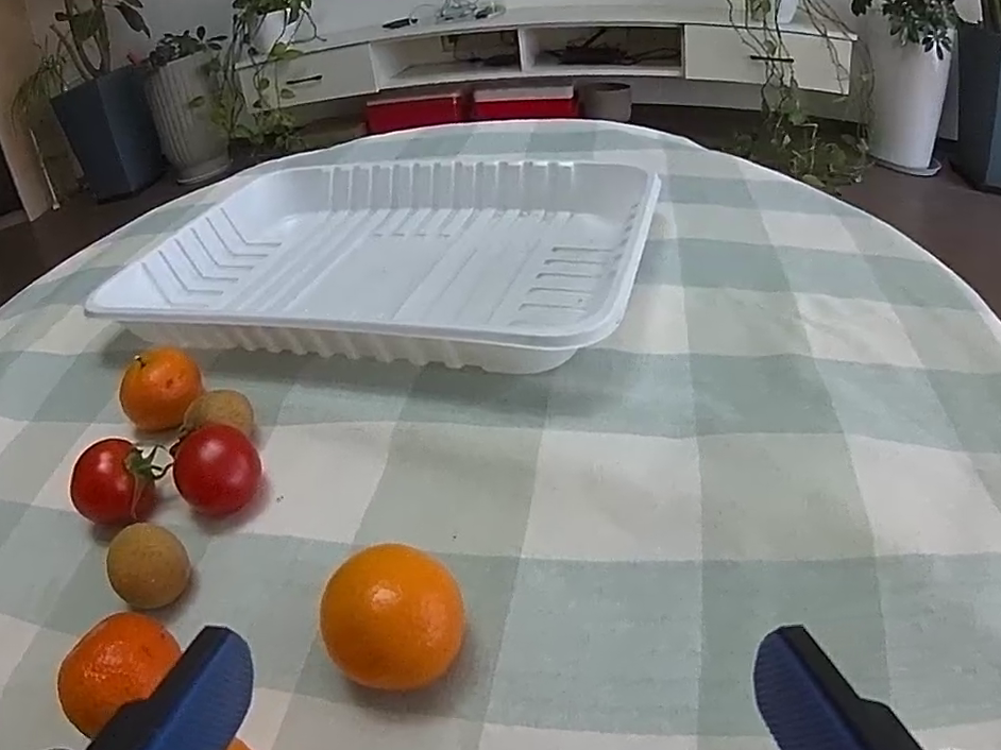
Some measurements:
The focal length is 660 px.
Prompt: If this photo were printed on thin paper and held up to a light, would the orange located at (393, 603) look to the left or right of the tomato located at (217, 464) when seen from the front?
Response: right

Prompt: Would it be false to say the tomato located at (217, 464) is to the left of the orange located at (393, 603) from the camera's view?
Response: no

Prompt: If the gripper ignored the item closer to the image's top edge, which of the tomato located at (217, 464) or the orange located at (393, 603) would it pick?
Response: the orange

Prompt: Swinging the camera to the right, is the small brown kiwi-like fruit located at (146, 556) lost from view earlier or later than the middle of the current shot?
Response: earlier

